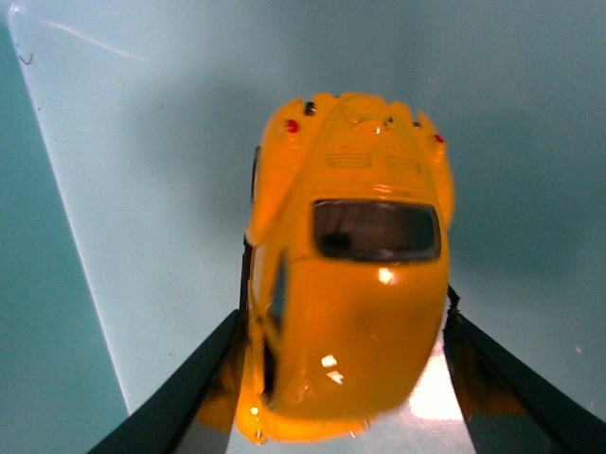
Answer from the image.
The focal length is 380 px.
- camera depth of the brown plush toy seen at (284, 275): No brown plush toy in this image.
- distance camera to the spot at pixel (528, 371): 7.6 cm.
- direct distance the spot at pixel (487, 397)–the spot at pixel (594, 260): 7.6 cm.
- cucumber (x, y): Cucumber not visible.
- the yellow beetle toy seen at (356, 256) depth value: 7.1 cm.
